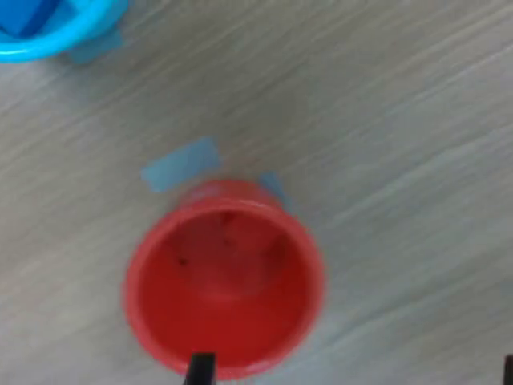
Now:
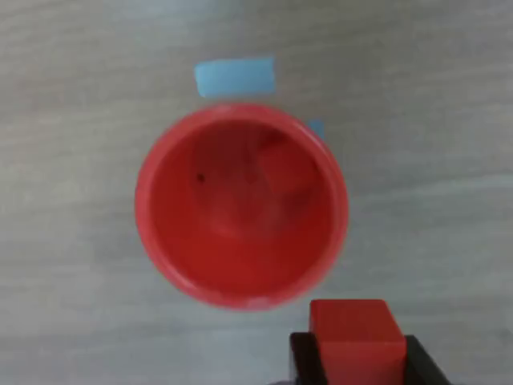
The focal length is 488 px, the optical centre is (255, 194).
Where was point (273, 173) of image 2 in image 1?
[246, 239]
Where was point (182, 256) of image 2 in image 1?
[192, 347]
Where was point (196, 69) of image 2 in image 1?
[144, 171]
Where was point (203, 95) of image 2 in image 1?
[159, 190]
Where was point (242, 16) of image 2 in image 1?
[167, 111]
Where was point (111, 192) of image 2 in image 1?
[107, 305]
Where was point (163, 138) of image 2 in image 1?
[137, 256]
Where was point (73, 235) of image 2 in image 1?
[87, 356]
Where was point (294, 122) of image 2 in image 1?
[245, 200]
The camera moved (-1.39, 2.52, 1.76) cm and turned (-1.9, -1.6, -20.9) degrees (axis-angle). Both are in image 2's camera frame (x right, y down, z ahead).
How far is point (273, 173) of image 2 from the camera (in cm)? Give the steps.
Same point in image 1: (246, 239)
Lens distortion: small
Corrected for the turn = (246, 239) rotated by (1.9, 1.6, 20.9) degrees = (247, 219)
Parallax in y = 219 - 173 = 46 px
Pixels from centre = 219 - 194 = 25 px
Depth = (focal length × move down - pixels from centre × move ahead) / parallax = (488 × 2.52 - 25 × 1.76) / 46 = (1229.76 - 44) / 46 = 1185.76 / 46 = 25.8 cm
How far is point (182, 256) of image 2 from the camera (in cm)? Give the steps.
Same point in image 1: (192, 347)
Lens distortion: small
Corrected for the turn = (192, 347) rotated by (1.9, 1.6, 20.9) degrees = (159, 300)
Parallax in y = 300 - 256 = 44 px
Pixels from centre = 300 - 194 = 106 px
Depth = (focal length × move down - pixels from centre × move ahead) / parallax = (488 × 2.52 - 106 × 1.76) / 44 = (1229.76 - 186.56) / 44 = 1043.2 / 44 = 23.7 cm
